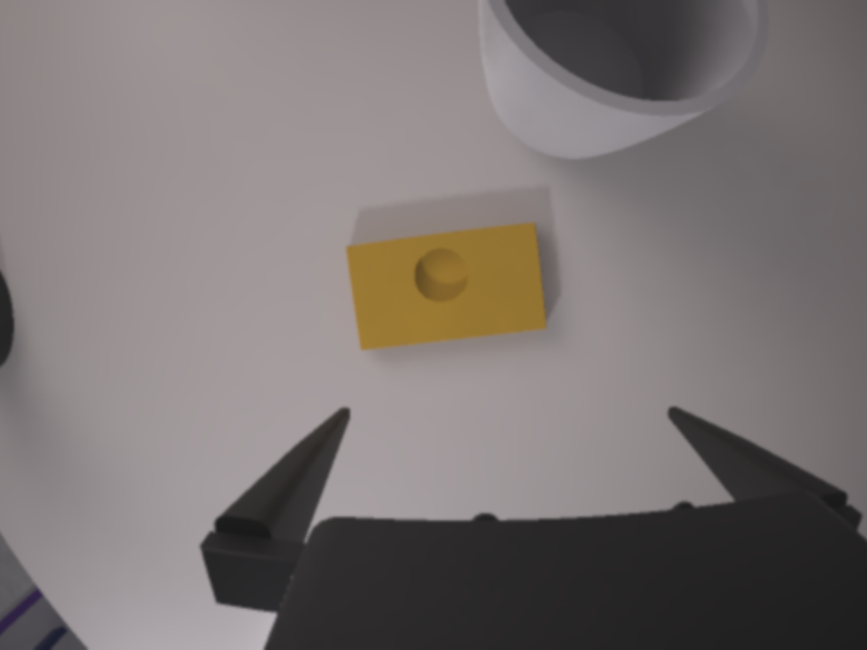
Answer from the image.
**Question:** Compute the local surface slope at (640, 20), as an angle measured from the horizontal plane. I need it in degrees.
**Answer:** About 85°.

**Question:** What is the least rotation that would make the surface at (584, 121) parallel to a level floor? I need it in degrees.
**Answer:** About 89°.

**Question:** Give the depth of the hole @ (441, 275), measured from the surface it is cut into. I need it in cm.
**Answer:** About 0.4 cm.

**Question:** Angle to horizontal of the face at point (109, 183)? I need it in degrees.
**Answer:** About 0°.

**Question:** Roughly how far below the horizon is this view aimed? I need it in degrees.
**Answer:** About 80°.

